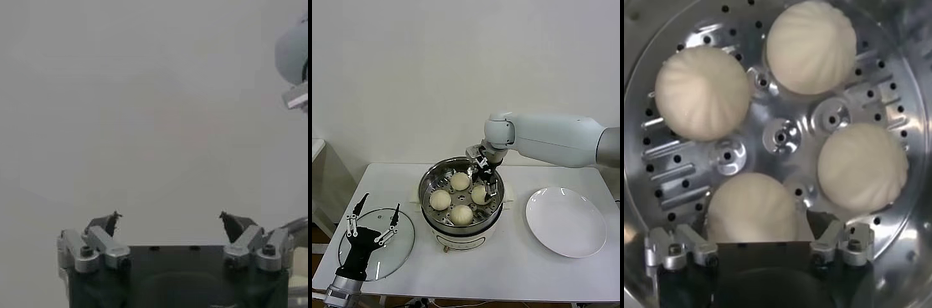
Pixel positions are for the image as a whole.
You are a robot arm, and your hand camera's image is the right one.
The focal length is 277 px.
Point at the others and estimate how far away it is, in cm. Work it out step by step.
Location: (702, 93)
Opposite edges: (676, 53), (729, 132)
Size in the image = √((729 - 676)² + (132 - 53)²) = 95 px
True size ≈ 7.0 cm
Depth = focal length × true size / size in the image = 277 × 7.0 / 95 = 20.4 cm
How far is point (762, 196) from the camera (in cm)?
23.4
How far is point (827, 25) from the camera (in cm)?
20.4
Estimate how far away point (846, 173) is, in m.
0.215
